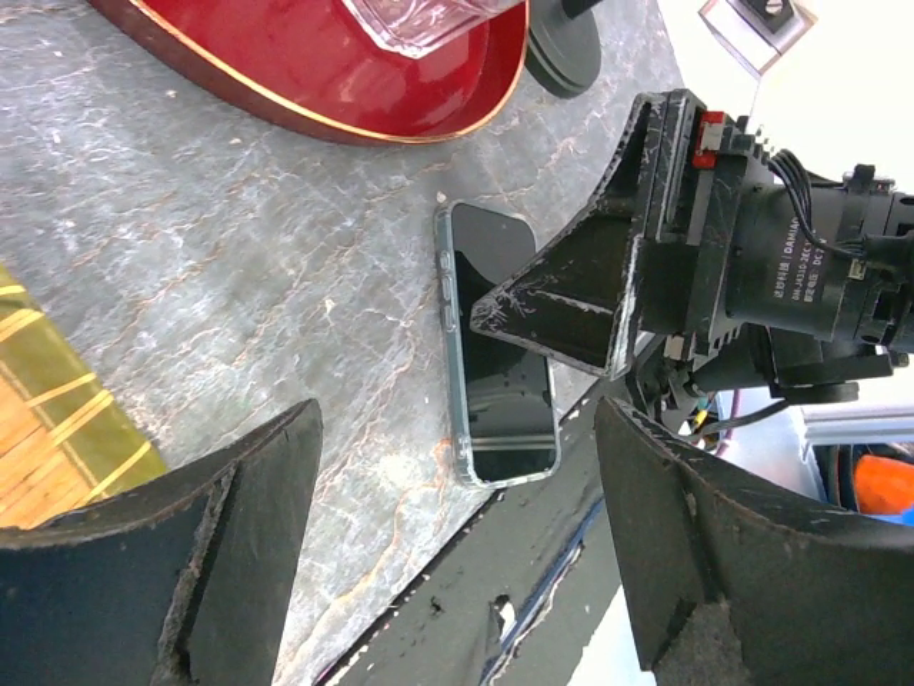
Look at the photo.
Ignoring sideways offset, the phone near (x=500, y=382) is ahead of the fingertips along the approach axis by 9.3 cm.
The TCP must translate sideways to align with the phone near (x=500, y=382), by 2.0 cm to the right.
